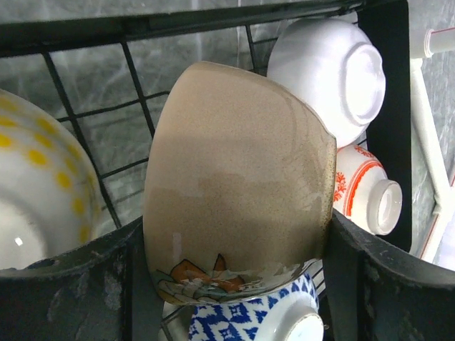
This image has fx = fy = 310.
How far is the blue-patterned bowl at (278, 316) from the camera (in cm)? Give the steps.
True size ≈ 8.9 cm
Opposite edges: (195, 307), (317, 307)
Apparent size = 317 - 195 = 122 px
Distance = focal length × true size / apparent size = 310 × 8.9 / 122 = 22.6 cm
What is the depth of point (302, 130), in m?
0.114
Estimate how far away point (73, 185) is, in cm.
12.7
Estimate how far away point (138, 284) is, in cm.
9.4
